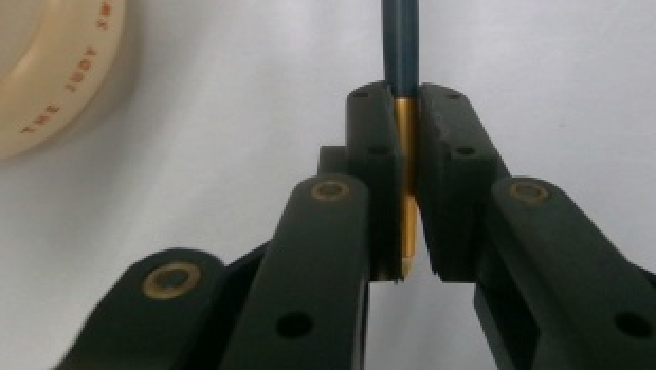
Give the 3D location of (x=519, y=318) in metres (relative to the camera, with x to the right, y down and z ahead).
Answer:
(0.032, 0.022, 0.073)

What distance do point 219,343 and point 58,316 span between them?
0.121 metres

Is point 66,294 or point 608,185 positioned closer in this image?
point 608,185

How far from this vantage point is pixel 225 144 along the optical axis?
0.155 meters

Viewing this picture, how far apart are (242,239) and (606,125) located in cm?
12.3

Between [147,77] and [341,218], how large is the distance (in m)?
0.114

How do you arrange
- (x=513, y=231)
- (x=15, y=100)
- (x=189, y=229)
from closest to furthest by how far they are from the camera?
(x=513, y=231) → (x=15, y=100) → (x=189, y=229)

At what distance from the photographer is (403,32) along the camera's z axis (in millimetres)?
94

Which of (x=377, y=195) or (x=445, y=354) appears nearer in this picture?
(x=377, y=195)

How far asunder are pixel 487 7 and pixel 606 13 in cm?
3.9

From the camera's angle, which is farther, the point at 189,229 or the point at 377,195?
the point at 189,229

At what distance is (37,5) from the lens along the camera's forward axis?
120 millimetres

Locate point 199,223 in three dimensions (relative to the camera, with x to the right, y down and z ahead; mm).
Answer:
(-41, 12, 155)

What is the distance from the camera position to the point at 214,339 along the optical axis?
0.210 ft

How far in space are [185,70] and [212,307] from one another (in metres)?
0.114

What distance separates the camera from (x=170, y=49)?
0.519 feet

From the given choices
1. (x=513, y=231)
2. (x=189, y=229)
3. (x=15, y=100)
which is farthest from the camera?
(x=189, y=229)

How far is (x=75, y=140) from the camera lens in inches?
6.34

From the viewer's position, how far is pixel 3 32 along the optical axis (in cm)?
11.4

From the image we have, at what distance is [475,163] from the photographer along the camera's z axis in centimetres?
7.8

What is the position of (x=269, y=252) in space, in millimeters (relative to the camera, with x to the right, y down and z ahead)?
(-8, 10, 67)

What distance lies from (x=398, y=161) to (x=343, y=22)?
86mm

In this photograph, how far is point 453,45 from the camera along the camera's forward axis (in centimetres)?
14.6
